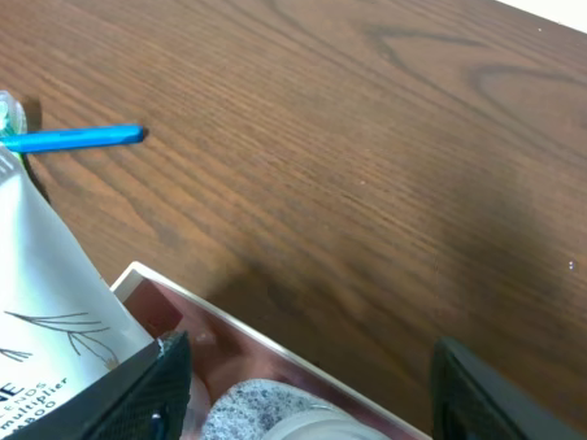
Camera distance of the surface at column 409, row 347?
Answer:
9.7 in
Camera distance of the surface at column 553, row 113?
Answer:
12.9 in
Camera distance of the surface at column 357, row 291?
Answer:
10.3 in
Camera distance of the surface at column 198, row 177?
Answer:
11.7 in
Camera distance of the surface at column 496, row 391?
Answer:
2.7 in
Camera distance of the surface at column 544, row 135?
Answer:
12.5 in
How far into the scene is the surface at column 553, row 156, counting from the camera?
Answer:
12.2 in
